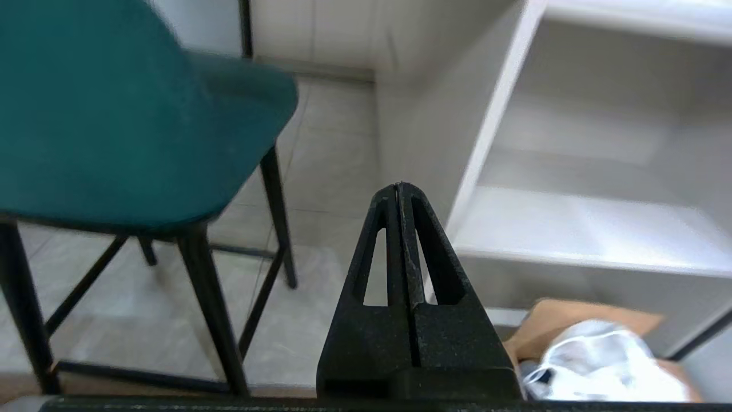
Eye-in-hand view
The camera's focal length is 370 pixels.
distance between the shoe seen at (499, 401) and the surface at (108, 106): not visible
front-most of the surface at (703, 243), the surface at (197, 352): the surface at (703, 243)
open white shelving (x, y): (572, 229)
